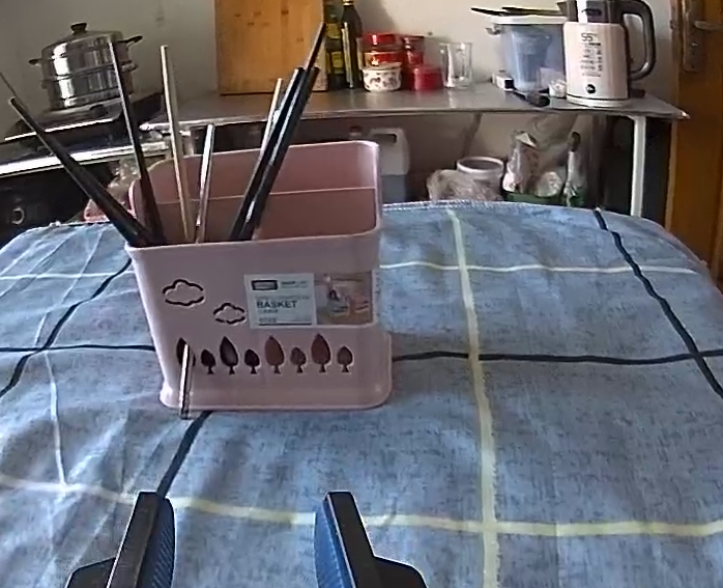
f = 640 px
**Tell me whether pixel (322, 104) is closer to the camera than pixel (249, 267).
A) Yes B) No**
B) No

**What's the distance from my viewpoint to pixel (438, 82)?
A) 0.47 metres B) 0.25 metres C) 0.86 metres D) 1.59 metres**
D) 1.59 metres

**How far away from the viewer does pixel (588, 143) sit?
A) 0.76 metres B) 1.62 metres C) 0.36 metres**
B) 1.62 metres

